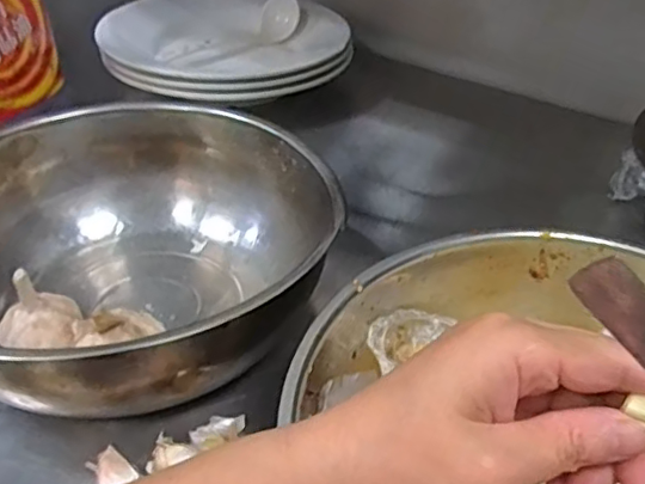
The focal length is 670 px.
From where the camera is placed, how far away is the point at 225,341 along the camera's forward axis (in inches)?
16.53

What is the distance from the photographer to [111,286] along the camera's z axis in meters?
0.555

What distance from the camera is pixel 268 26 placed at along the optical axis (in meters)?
0.888

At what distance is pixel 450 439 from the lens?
202mm

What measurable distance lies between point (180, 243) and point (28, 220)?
11.7cm

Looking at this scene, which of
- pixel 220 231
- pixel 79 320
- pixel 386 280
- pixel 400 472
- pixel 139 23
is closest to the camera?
pixel 400 472

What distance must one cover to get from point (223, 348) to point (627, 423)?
26.9 centimetres

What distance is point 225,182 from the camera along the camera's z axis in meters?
0.530

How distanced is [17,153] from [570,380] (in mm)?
471

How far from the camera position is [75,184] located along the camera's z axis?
55.9 cm

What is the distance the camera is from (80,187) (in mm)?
561

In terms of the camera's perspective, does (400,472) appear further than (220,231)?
No

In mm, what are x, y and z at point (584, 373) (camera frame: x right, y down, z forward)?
(87, 43, 210)

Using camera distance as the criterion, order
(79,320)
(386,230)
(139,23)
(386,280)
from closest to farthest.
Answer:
(386,280), (79,320), (386,230), (139,23)

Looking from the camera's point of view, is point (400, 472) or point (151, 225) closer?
point (400, 472)

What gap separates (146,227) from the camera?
0.589m

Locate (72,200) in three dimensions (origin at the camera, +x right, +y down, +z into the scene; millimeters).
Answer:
(-198, -32, 558)

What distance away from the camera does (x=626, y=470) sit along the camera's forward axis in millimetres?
217

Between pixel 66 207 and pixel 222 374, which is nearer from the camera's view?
pixel 222 374

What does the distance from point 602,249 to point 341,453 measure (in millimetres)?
302

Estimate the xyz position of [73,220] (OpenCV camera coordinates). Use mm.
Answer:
(-198, -16, 560)

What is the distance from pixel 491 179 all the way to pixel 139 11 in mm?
511

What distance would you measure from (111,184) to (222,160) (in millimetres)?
108
